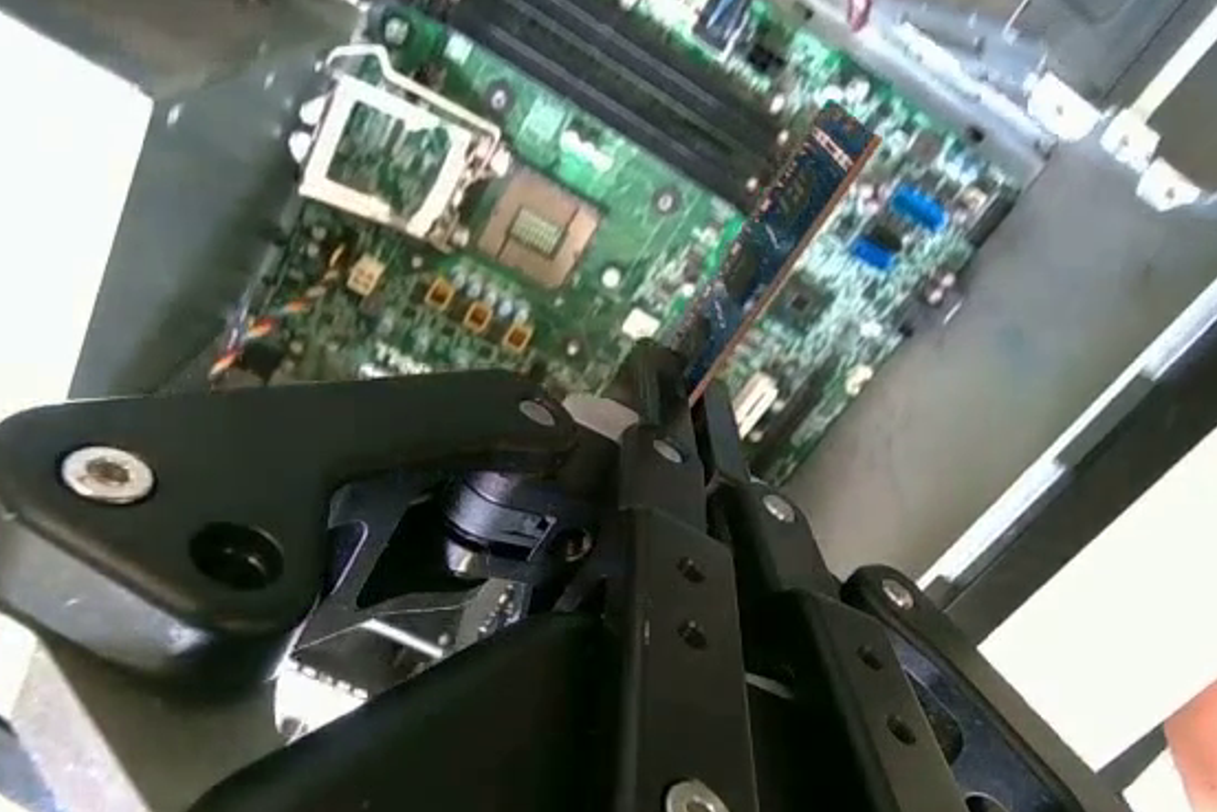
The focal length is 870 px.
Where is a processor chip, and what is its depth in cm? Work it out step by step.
Position in the image: (540, 225)
Edges: (496, 205), (582, 253)
Size in pixels = √((582 − 496)² + (253 − 205)²) = 98 px
Physical size ≈ 3.9 cm
Depth = focal length × physical size / size in pixels = 870 × 3.9 / 98 = 34.6 cm
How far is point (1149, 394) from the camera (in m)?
0.22
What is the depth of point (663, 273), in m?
0.36
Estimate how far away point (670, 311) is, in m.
0.37
